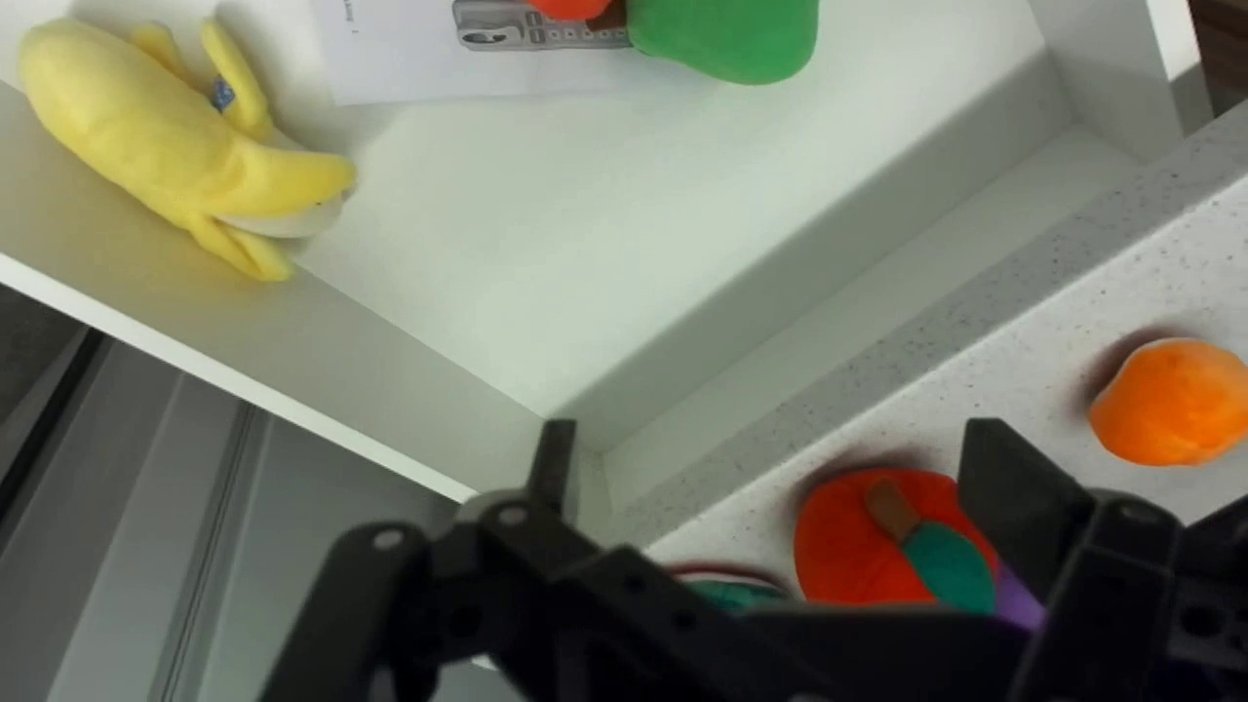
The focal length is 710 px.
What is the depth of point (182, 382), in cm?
44.8
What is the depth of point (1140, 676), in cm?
7.4
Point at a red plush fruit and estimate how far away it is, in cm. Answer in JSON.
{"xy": [843, 537], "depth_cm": 28.6}
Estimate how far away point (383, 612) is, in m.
0.093
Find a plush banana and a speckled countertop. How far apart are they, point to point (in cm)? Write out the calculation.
Plush banana: pixel (128, 128), depth ≈ 28.1 cm
Speckled countertop: pixel (1043, 332), depth ≈ 28.1 cm
Gap across the image ≈ 36.8 cm
Depth gap = 28.1 - 28.1 = 0.0 cm
Total distance = sqrt(gap across the image^2 + depth gap^2) = sqrt(36.8^2 + 0.0^2) = 36.8 cm
